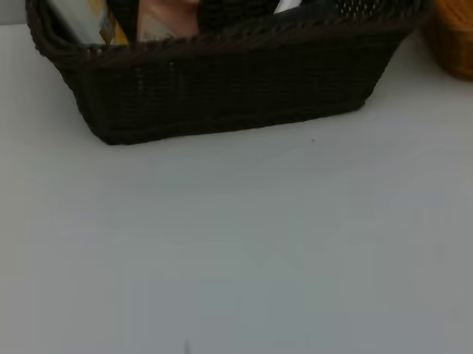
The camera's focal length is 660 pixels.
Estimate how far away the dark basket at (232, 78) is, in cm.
40.7
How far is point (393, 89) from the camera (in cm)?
48.6
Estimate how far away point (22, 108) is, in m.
0.452
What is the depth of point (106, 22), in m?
0.398
